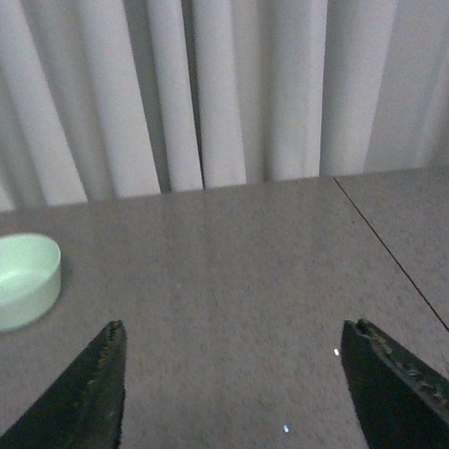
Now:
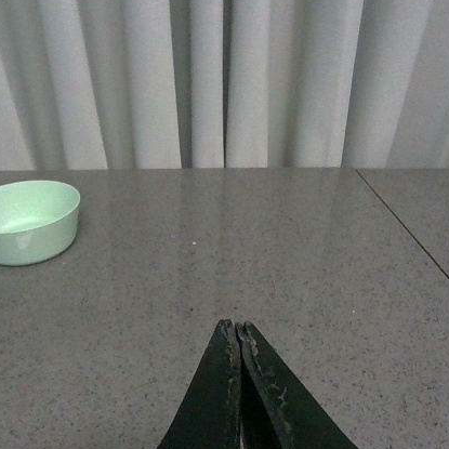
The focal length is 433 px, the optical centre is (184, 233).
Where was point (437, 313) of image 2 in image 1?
[417, 345]
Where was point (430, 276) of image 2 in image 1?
[409, 302]
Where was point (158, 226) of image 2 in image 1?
[141, 268]
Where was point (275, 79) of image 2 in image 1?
[245, 96]
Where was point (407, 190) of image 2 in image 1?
[385, 199]
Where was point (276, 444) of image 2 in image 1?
on the gripper
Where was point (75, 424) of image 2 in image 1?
out of view
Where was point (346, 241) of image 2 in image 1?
[327, 268]
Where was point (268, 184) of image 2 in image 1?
[248, 204]
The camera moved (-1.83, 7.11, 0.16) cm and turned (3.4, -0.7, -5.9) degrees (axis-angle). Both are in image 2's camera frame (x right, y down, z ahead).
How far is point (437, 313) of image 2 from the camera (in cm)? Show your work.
In image 1: (417, 345)
Lens distortion: small
With the camera's turn undone = (417, 345) rotated by (-3.4, 0.7, 5.9) degrees = (414, 398)
Disparity in y = 398 − 313 = 85 px
Pixels from centre = 398 − 233 = 165 px
Depth = (focal length × move down − pixels from centre × move ahead) ÷ disparity = (433 × 7.11 − 165 × 0.16) ÷ 85 = (3078.63 − 26.4) ÷ 85 = 3052.23 ÷ 85 = 35.9 cm
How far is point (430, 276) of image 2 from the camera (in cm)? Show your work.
In image 1: (409, 302)
Lens distortion: small
With the camera's turn undone = (409, 302) rotated by (-3.4, 0.7, 5.9) degrees = (409, 353)
Disparity in y = 353 − 276 = 77 px
Pixels from centre = 353 − 233 = 120 px
Depth = (focal length × move down − pixels from centre × move ahead) ÷ disparity = (433 × 7.11 − 120 × 0.16) ÷ 77 = (3078.63 − 19.2) ÷ 77 = 3059.43 ÷ 77 = 39.7 cm
